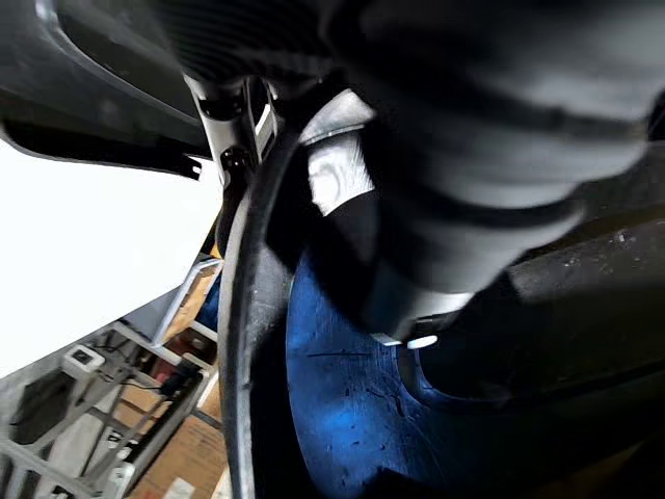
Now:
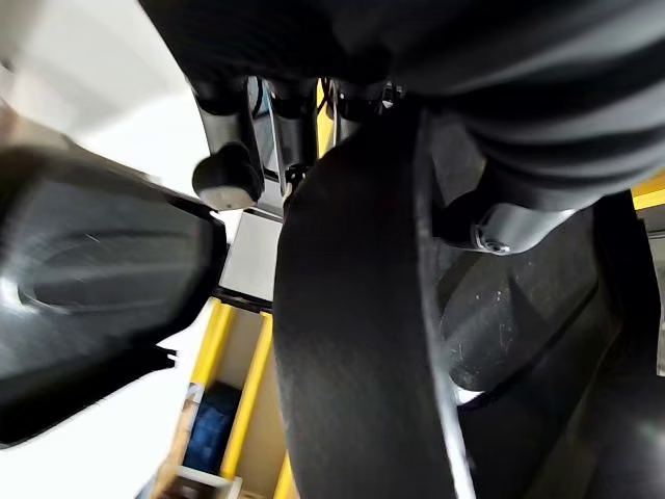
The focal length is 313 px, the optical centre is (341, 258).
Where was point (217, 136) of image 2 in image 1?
moved
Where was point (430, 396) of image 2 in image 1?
on the gripper
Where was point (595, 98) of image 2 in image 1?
on the gripper
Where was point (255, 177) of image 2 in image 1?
on the gripper
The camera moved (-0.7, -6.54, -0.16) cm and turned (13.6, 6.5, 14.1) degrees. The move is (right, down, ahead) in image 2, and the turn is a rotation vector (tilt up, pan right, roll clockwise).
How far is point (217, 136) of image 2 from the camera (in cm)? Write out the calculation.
Same point in image 1: it moved, so can't triangulate
Depth by eye ≈ 10.2 cm
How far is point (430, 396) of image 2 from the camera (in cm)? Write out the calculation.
Same point in image 1: it moves with the camera, so can't triangulate
Depth by eye ≈ 5.4 cm
